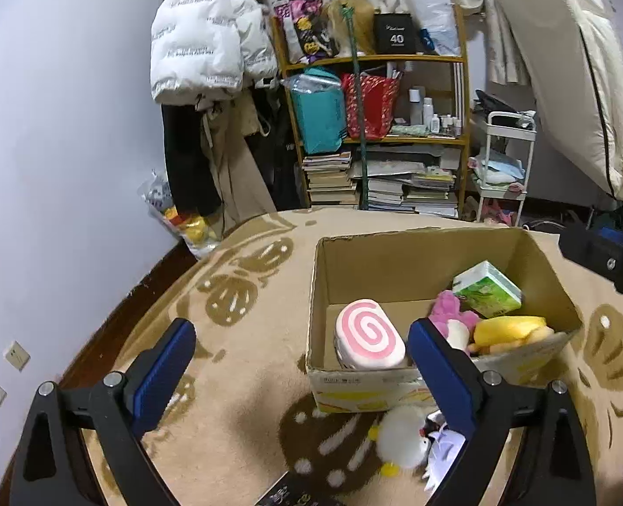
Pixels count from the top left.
[request] So is the green tissue pack located at (x=486, y=290) further from the camera than 50 centimetres, would you say? (Y/N)
[reply] N.
[request] What depth does the camera see the point at (x=284, y=384) at?
[reply] 26.9 centimetres.
[request] What's the camera's distance to the hanging white jacket located at (x=205, y=49)?
[reply] 56.0 centimetres.
[request] How far away does the yellow plush located at (x=508, y=331) sit from the point where this was shot?
[reply] 18.6 centimetres.
[request] Give an estimate of the distance between the hanging white jacket located at (x=205, y=49) and the open cardboard box located at (x=395, y=246).
[reply] 73.4 centimetres.
[request] What is the depth value of the pink swirl roll cushion located at (x=369, y=341)?
[reply] 23.3 centimetres.
[request] Compute the depth difference, the white cart located at (x=503, y=168) minus the pink plush located at (x=450, y=312).
[reply] 51.1 centimetres.
